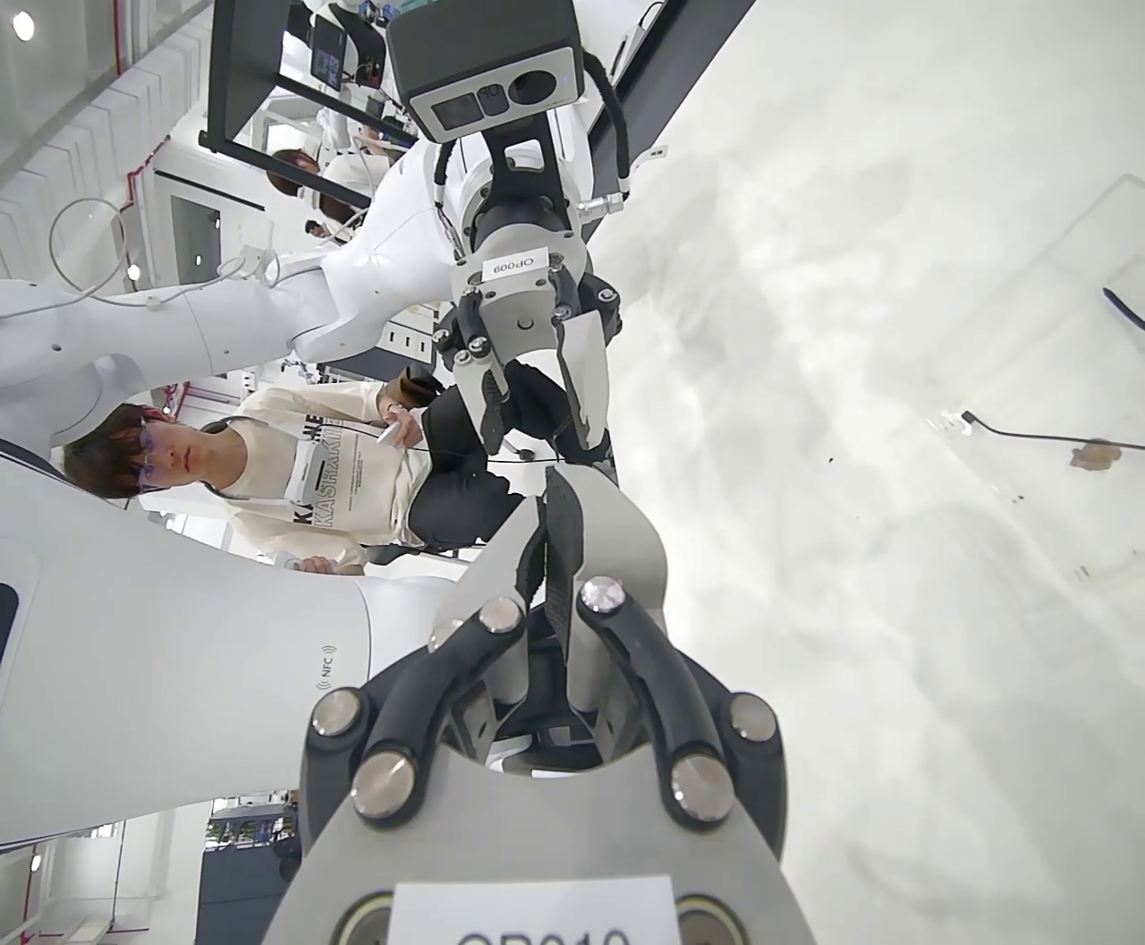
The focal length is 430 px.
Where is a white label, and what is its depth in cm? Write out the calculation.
Pixel: (586, 910)
Edges: (394, 910), (674, 910)
Apparent size = 674 - 394 = 280 px
Real size: about 3.2 cm
Depth = focal length * real size / apparent size = 430 * 3.2 / 280 = 4.9 cm
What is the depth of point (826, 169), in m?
0.238
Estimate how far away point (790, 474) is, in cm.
23.5
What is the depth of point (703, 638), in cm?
26.7
